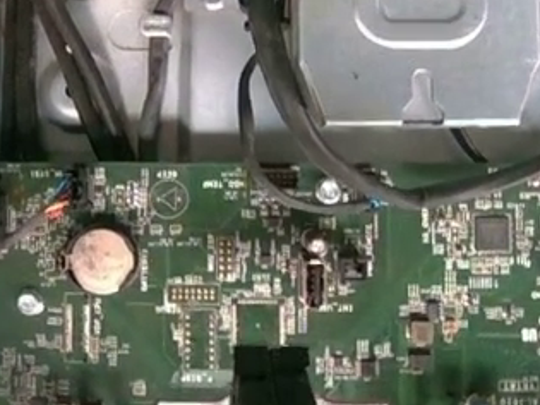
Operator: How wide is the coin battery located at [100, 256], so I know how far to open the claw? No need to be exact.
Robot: Approximately 21 mm.
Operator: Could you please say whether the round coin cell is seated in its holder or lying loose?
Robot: Seated in its holder.
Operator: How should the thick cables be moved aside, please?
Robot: Gently, without tugging on their connectors.
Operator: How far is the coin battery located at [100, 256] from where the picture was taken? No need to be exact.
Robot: Approximately 210 mm.
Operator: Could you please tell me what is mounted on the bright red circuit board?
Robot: The circuit board is actually green.
